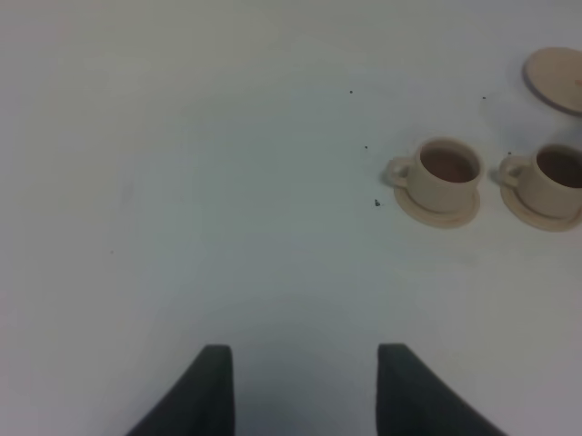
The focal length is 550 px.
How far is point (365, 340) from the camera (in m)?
0.388
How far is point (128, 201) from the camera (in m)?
0.453
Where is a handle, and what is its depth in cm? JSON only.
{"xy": [396, 163], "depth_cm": 46.3}
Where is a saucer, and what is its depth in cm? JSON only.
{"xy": [544, 222], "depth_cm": 46.2}
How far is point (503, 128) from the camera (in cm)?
55.0
